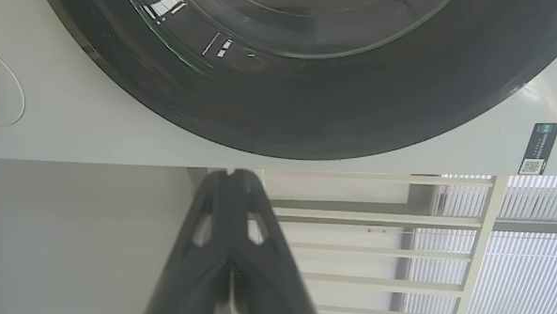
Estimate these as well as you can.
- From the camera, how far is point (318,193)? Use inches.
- 68.3 in
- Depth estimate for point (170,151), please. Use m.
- 0.508 m
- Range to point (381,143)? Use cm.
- 41.2 cm
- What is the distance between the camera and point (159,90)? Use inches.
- 15.9 in
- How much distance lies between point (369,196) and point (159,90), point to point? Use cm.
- 140.3 cm
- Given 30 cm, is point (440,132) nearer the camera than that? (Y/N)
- N
